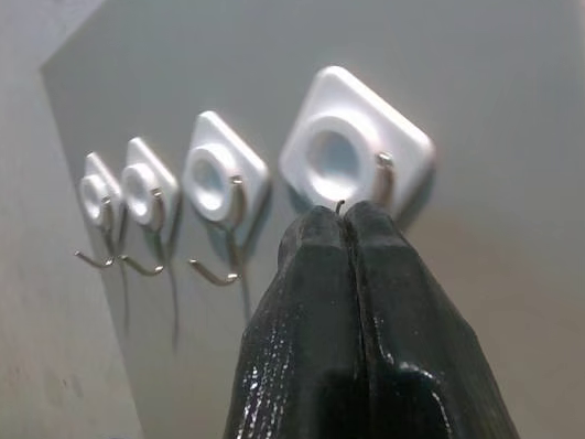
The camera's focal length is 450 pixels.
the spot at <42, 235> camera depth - 41 cm
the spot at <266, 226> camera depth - 17 cm
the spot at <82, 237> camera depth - 33 cm
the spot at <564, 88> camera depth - 9 cm
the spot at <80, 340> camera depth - 40 cm
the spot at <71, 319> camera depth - 41 cm
